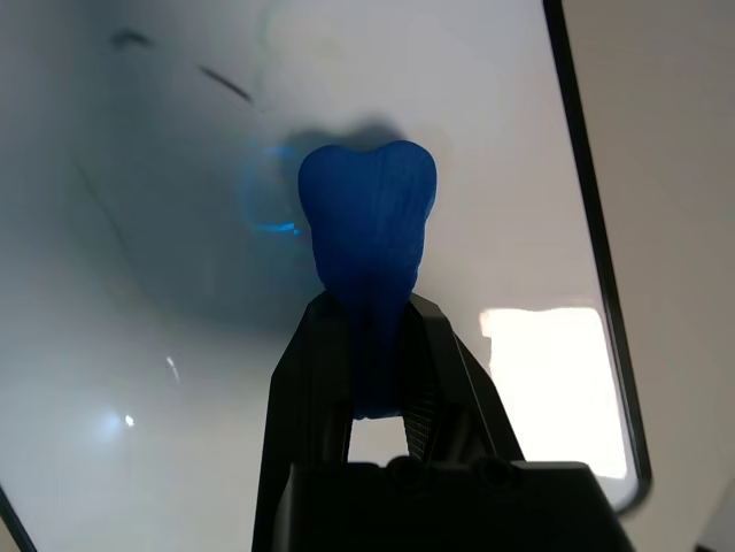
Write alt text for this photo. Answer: A black gripper holding a blue object with a two-lobed end over a shiny, pale, black-edged surface.
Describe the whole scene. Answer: A black gripper holds a blue object with a rounded, two-lobed end in front of a glossy white surface with a black edge. The surface has a few faint marks on it and reflects a bright patch of light. A plain, pale area lies beyond the edge on the right.
Tell me if the point at column 368, row 235 is nearer to the camera than 20 cm. (Y/N) Answer: Y
I want the one farther from the camera, the spot at column 373, row 244 or the spot at column 500, row 485. Answer: spot at column 373, row 244
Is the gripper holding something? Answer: Yes, there is an object held between its jaws.
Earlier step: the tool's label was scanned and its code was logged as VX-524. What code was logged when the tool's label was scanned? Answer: The logged code was VX-524.
